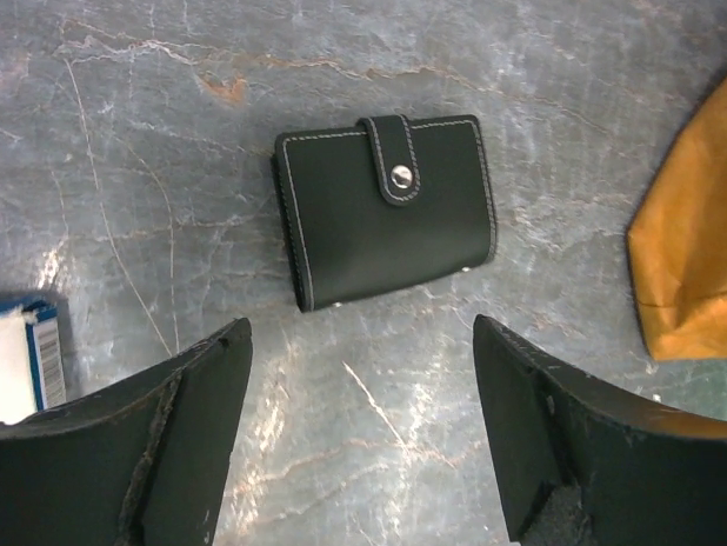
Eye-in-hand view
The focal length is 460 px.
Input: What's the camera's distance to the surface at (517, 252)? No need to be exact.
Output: about 11 inches
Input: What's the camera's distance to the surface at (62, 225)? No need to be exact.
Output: about 7 inches
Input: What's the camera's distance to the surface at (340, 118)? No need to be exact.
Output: about 9 inches
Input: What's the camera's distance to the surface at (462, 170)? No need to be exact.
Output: about 9 inches
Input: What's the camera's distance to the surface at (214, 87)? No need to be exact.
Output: about 8 inches
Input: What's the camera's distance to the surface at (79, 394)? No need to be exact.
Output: about 7 inches
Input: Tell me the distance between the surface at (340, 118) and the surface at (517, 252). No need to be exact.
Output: about 5 inches
